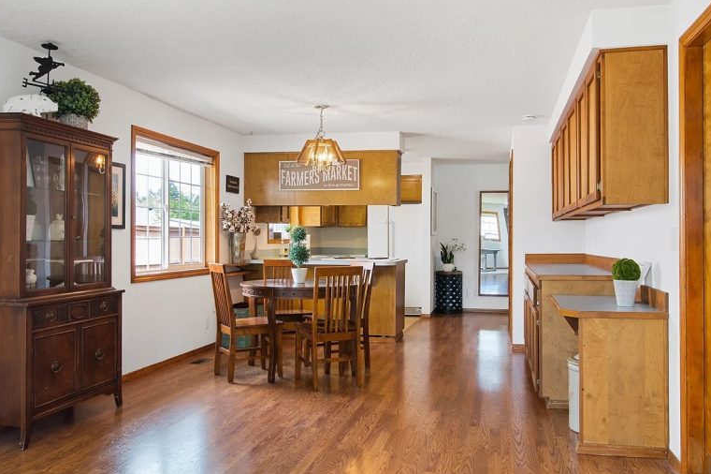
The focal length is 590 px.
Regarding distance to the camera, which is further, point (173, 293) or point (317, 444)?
point (173, 293)

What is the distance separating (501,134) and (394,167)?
1.32 m

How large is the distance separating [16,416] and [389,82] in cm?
349

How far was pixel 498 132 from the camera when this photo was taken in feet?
22.5

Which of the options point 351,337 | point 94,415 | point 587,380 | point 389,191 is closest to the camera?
point 587,380

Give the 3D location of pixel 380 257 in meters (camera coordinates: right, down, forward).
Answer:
(0.37, 0.30, 8.74)

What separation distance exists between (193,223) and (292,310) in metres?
1.49

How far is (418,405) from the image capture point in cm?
426

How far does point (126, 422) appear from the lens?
3.90 m

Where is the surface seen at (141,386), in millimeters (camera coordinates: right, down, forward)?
(-1744, 1220, 4876)

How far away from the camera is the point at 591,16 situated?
132 inches

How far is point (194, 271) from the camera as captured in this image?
20.1 ft

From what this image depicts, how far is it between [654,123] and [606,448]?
179 centimetres

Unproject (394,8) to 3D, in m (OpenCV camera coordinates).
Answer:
(0.22, -1.28, 3.34)

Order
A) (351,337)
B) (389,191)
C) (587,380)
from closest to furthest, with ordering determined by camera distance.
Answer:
1. (587,380)
2. (351,337)
3. (389,191)

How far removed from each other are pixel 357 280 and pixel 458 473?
90.2 inches

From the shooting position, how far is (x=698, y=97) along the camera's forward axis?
114 inches

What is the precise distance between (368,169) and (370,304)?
5.34 feet

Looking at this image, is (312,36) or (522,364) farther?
(522,364)

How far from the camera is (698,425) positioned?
286cm

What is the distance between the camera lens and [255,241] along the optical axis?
7.36 metres

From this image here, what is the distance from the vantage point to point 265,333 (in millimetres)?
5094

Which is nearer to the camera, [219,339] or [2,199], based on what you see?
[2,199]
